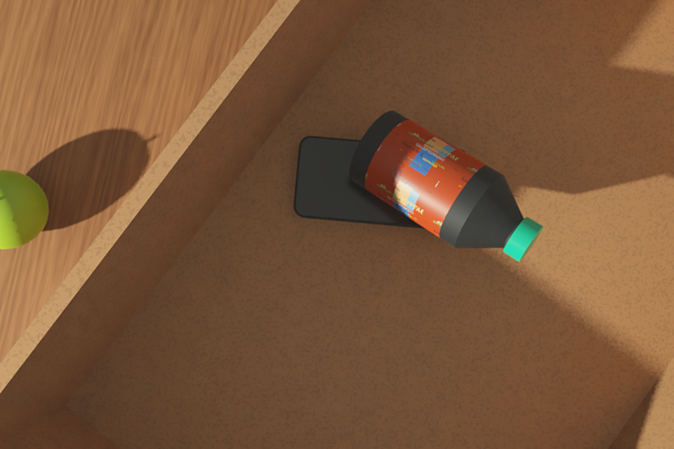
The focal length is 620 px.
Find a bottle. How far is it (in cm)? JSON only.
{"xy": [441, 187], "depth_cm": 43.0}
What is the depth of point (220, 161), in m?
0.435
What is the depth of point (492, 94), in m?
0.523
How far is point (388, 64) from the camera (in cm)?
52.4
